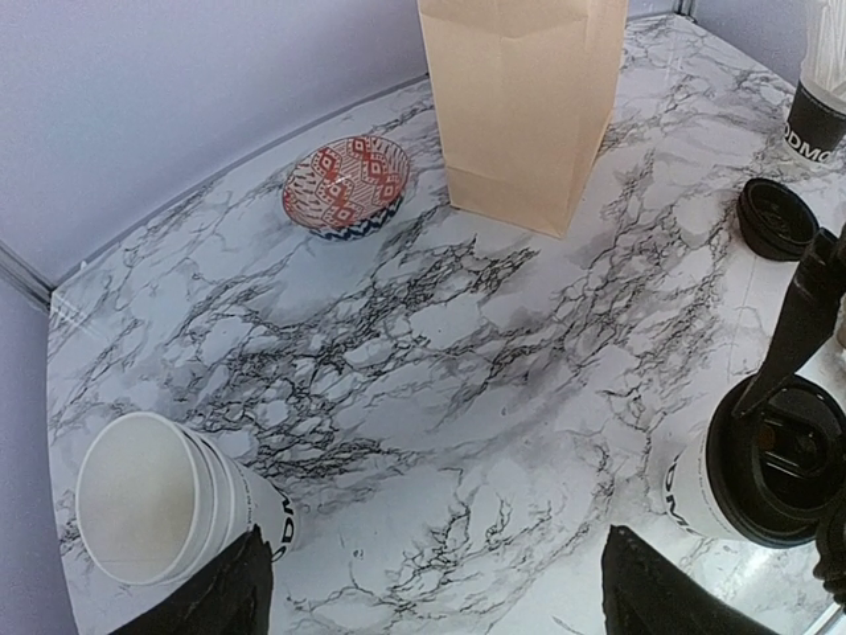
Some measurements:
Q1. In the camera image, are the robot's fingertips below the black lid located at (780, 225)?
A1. Yes

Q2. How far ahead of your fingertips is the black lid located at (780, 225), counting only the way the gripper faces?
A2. 27.5 centimeters

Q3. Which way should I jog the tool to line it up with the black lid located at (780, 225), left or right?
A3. Right

